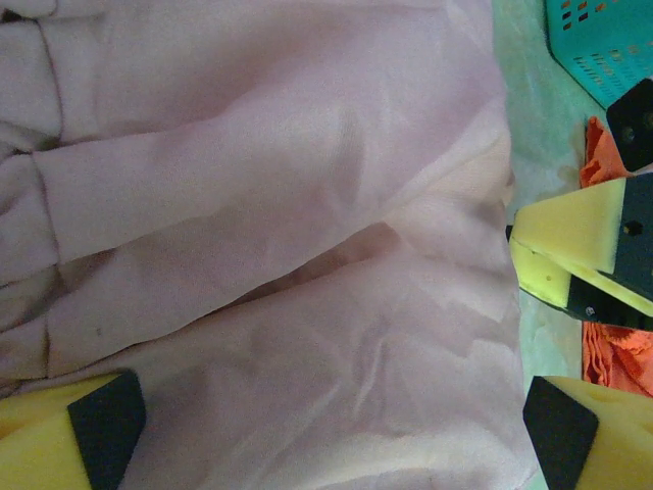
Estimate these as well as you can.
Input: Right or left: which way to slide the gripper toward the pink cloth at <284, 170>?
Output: left
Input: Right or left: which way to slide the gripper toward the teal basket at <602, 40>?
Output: right
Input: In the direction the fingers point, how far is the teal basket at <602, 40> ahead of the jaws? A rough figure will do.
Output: around 32 centimeters
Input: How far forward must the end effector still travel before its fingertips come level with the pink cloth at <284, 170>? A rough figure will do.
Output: around 4 centimeters
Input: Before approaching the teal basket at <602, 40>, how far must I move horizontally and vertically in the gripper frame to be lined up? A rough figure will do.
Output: 23 centimeters to the right, 6 centimeters up
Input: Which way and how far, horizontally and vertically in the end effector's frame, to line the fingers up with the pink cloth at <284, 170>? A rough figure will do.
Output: 1 centimeter to the left, 4 centimeters up
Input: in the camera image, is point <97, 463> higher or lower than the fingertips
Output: lower
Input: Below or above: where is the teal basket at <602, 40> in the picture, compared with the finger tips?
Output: above
